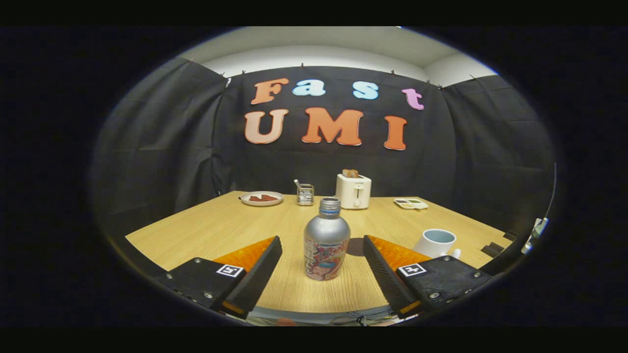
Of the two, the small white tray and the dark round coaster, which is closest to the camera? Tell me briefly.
The dark round coaster is in front.
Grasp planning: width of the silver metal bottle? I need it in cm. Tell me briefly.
roughly 6.1 cm
